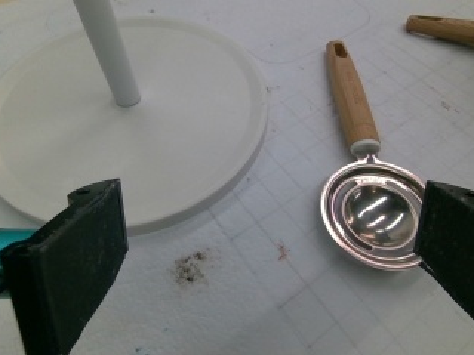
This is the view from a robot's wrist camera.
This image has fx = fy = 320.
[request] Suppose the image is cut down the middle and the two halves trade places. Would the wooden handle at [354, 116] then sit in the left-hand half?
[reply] yes
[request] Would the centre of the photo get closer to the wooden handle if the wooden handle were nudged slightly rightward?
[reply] no
